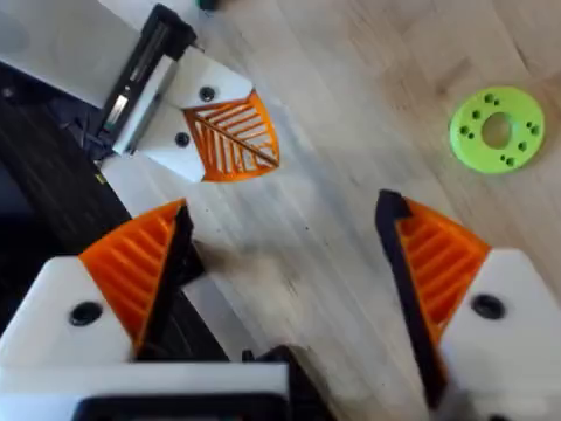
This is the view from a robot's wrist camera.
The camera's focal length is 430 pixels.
Question: Estimate the distance between the camera and pixel x=0, y=275. Measure in inches. Just the number.
Answer: 52.6

Question: At what distance from the camera does pixel x=179, y=69 appear (inches)? Just the number.
Answer: 11.6

Question: How far does the camera sit from pixel x=32, y=395 (inches)? Just the number.
Answer: 4.2

Question: Need depth of pixel x=492, y=33 from the camera. Measure in inches. Just the number.
Answer: 17.5

Question: What's the distance from my viewpoint to pixel x=542, y=205 (inches)? Just the number.
Answer: 18.2

Question: Pixel x=11, y=48 further away than pixel x=326, y=171? (Y/N)
Answer: N

